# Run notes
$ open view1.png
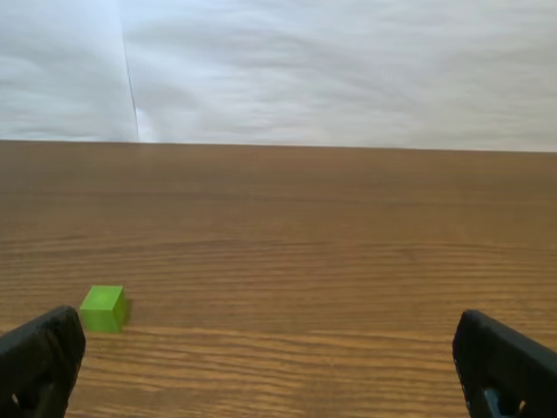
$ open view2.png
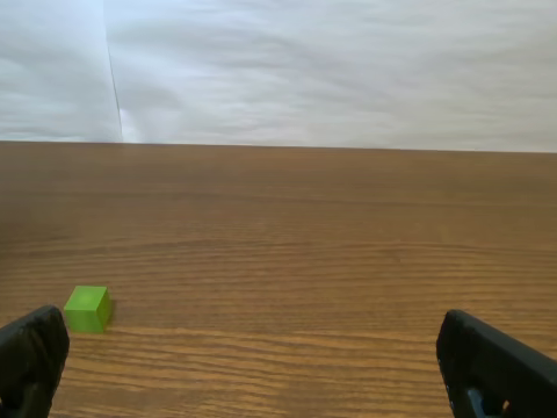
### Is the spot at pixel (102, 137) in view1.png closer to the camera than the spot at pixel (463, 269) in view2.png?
no

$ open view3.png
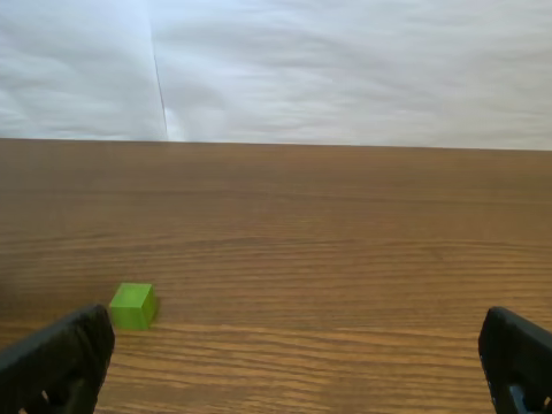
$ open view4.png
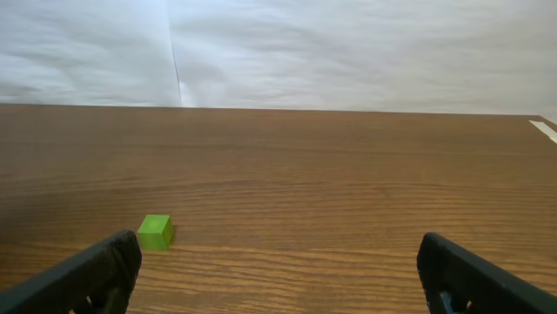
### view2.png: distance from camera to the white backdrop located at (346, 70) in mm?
586

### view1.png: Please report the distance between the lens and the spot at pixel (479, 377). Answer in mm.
89

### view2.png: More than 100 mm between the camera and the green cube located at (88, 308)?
yes

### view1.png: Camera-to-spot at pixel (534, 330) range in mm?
327

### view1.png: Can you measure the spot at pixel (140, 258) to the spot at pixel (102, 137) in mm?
343

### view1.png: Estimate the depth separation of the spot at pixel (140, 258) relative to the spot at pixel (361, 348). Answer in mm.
85

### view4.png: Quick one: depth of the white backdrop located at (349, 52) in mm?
574

